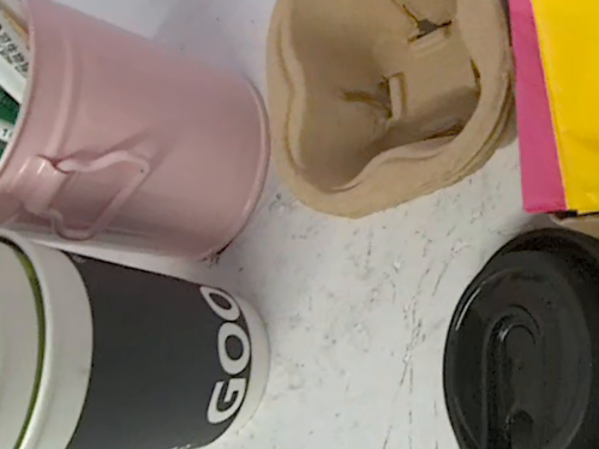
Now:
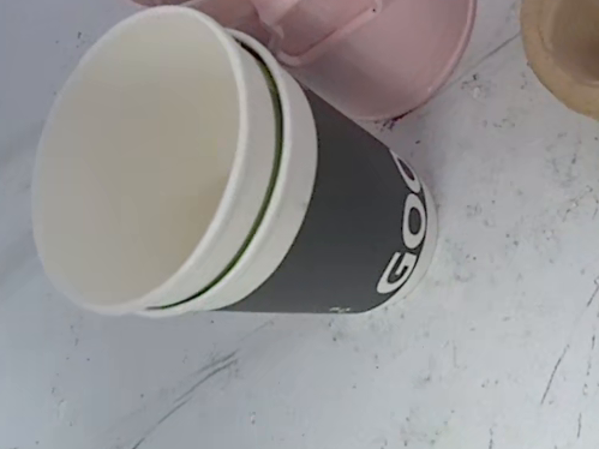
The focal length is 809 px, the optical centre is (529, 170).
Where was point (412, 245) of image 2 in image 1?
[236, 370]
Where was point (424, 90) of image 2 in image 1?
[235, 221]
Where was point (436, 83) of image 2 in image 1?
[246, 211]
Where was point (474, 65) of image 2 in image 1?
[276, 186]
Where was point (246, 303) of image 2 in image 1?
out of view
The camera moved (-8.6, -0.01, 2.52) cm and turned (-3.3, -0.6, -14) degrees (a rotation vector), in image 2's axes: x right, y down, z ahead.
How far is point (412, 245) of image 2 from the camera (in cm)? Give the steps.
In image 1: (236, 370)
Lens distortion: small, but non-square pixels can throw off triangulation
Depth: about 31.5 cm
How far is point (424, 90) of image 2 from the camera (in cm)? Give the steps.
In image 1: (235, 221)
Lens distortion: small
Corrected for the turn = (235, 221) rotated by (3.3, 0.6, 14) degrees = (246, 103)
Disparity in x = 246 - 424 = -178 px
Pixels from centre = 246 - 529 = -283 px
Depth = (focal length * move right - pixels from centre * move ahead) / disparity = (809 * (-8.6) - (-283) * 2.52) / (-178) = (-6957.4 - (-713.16)) / (-178) = -6244.24 / (-178) = 35.1 cm
